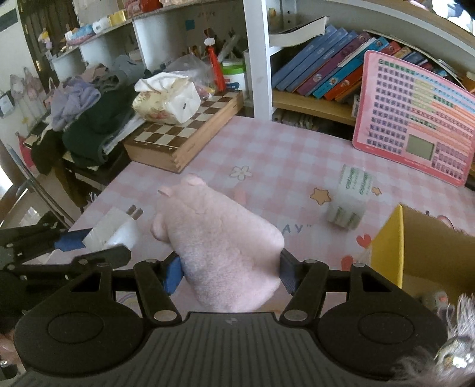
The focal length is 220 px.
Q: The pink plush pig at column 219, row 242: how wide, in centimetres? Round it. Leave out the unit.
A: 5
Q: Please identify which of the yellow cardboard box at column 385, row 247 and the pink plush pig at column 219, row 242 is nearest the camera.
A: pink plush pig
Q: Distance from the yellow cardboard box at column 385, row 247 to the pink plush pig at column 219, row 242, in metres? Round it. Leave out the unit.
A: 0.17
